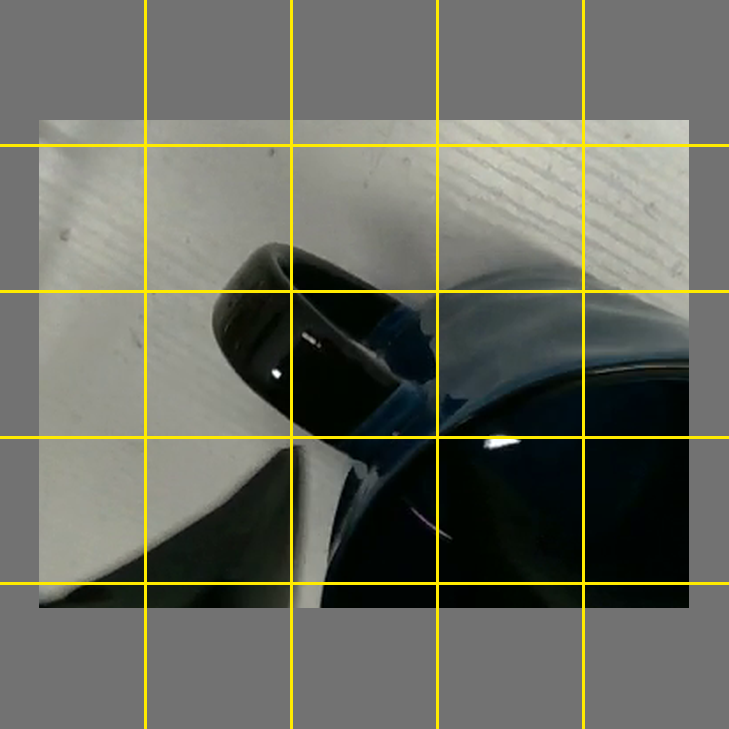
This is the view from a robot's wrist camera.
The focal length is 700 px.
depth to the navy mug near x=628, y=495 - 182 mm
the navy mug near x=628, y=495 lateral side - right
